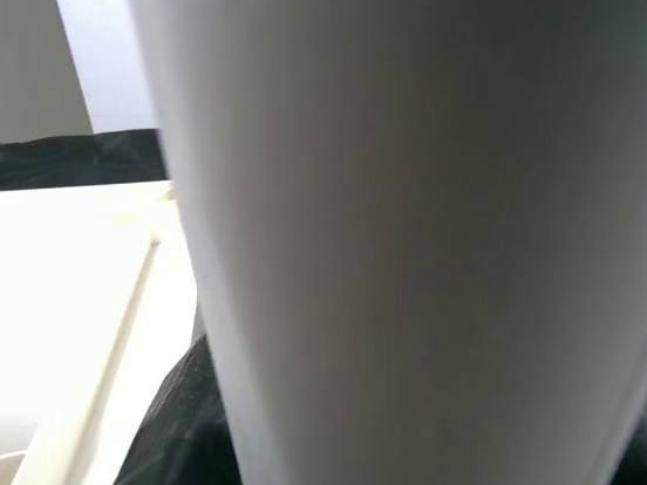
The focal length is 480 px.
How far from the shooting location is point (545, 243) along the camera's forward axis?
0.152ft

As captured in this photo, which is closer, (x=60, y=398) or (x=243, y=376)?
(x=243, y=376)

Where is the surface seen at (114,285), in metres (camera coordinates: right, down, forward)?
(-0.137, 0.028, 0.316)

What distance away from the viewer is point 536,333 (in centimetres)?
5.1

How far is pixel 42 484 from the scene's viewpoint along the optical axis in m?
0.191

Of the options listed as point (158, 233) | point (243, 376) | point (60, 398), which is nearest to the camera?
point (243, 376)

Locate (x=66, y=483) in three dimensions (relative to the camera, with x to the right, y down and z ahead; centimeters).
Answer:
(-10.1, 9.4, 19.1)

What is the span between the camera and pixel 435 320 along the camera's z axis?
0.165 ft

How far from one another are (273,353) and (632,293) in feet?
0.139

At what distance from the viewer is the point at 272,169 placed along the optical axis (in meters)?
0.048

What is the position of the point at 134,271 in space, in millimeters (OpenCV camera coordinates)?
(-127, 19, 324)

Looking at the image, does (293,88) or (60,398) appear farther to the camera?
(60,398)

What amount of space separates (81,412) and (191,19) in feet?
0.764

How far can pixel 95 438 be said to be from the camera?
211mm

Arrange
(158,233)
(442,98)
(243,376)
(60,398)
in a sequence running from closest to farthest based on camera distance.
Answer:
(442,98), (243,376), (60,398), (158,233)

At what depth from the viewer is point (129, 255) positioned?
333 millimetres

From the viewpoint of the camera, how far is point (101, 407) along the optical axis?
0.229m

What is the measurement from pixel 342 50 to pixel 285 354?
0.034 m

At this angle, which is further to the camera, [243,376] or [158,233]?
[158,233]

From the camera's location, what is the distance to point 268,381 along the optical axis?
0.059 metres
